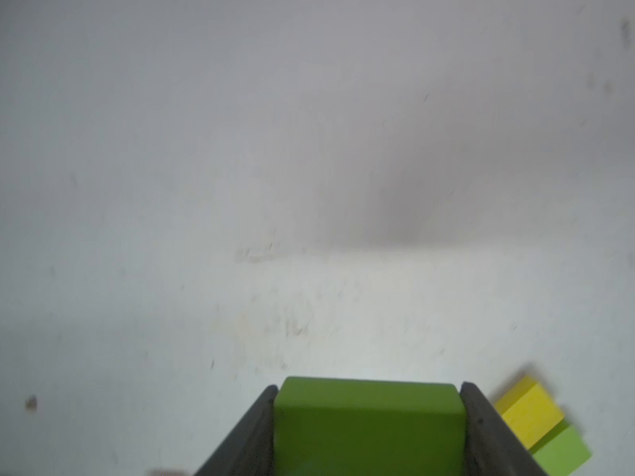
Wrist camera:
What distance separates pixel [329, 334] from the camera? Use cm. Around 19 centimeters.
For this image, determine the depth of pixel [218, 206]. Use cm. Around 21 centimeters.
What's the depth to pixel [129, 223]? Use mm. Around 219 millimeters.
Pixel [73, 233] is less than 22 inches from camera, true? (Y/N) Y.
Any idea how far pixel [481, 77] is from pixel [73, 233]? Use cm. Around 33 centimeters.
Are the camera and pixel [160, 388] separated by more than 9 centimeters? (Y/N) Y.
